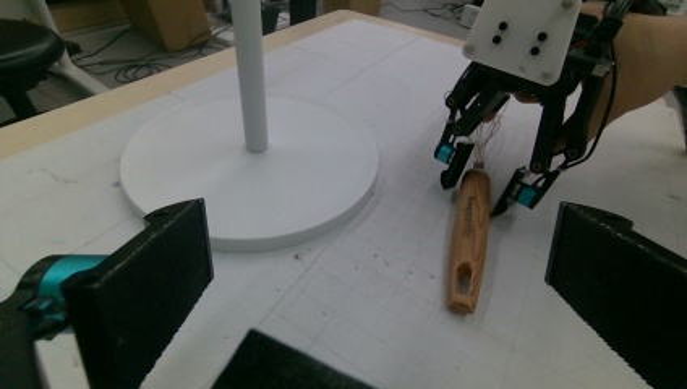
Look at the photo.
Do you know how wide the handle is? [mm] Return JSON.
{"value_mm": 23}
